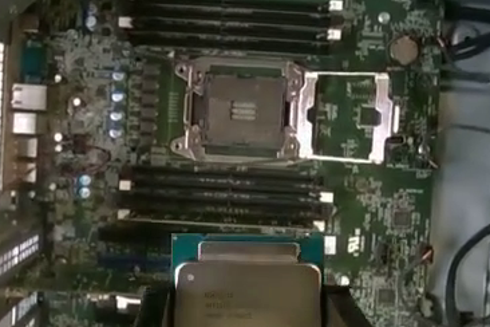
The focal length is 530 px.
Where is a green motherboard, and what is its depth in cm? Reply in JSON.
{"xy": [180, 133], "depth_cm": 38.8}
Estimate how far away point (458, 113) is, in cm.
40.4
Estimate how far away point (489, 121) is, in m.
0.404
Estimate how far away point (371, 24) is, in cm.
38.6
